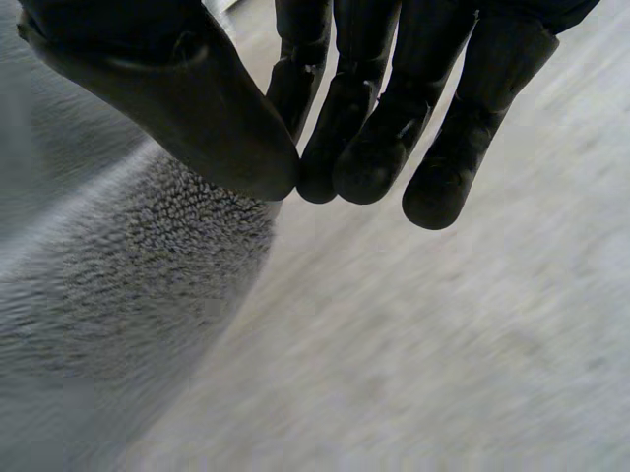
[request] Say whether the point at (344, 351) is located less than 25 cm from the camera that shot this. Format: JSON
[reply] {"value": false}
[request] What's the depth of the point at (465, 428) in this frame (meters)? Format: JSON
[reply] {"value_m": 0.452}
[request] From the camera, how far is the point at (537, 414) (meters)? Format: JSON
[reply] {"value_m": 0.443}
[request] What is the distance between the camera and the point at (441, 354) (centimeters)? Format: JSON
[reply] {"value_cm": 48.1}
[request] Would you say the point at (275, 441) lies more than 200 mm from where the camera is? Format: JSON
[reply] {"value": true}
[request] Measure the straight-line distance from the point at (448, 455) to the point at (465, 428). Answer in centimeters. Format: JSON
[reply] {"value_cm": 3.7}
